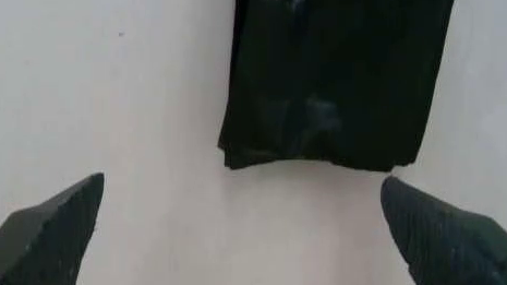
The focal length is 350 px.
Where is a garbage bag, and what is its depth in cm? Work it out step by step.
Pixel: (343, 3)
Edge pixels: (235, 34), (441, 54)
Span in the image = sqrt((441 - 235)^2 + (54 - 34)^2) = 207 px
Real span: about 29.0 cm
Distance from the camera = focal length * real span / span in the image = 350 * 29.0 / 207 = 49.0 cm
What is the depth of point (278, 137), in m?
0.51
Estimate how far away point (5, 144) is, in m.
0.51
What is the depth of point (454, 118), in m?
0.60
